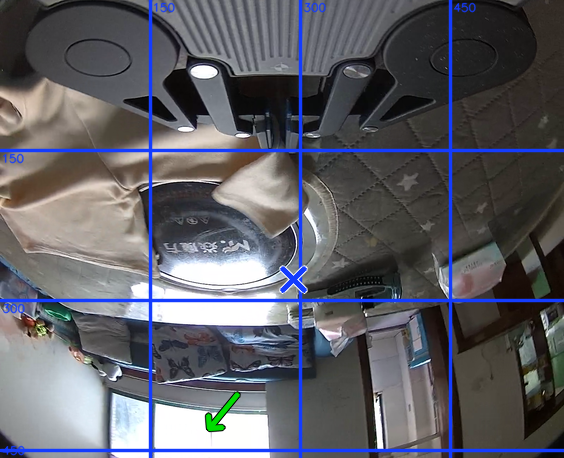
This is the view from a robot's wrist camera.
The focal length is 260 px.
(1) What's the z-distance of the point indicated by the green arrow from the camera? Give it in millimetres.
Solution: 2019
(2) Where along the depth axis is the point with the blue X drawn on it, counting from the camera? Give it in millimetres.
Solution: 387
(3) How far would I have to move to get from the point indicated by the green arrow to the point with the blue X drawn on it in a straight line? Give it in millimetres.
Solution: 2916
